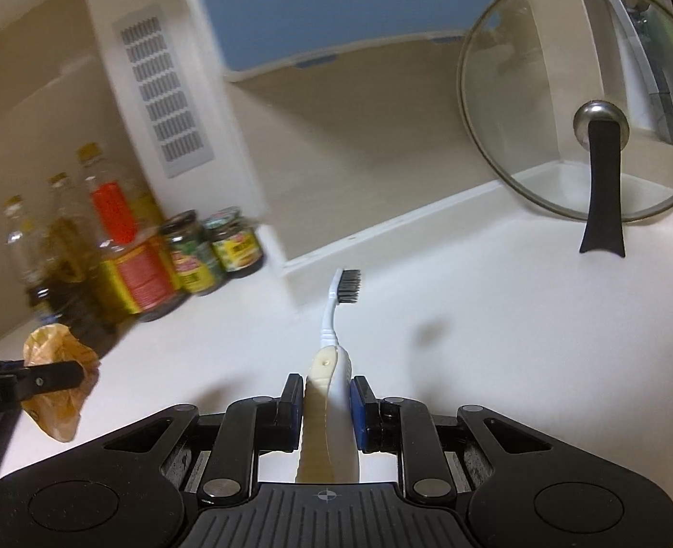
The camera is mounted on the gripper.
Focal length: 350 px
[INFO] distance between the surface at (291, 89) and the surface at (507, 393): 338 millimeters
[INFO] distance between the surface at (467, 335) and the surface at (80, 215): 588 millimeters
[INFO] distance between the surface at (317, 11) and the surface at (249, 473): 317 millimeters
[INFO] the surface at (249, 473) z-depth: 58 millimeters
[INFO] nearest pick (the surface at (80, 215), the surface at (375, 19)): the surface at (375, 19)
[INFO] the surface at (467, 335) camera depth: 300 millimeters
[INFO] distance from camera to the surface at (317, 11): 241 millimeters
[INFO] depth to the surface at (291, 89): 329 millimeters
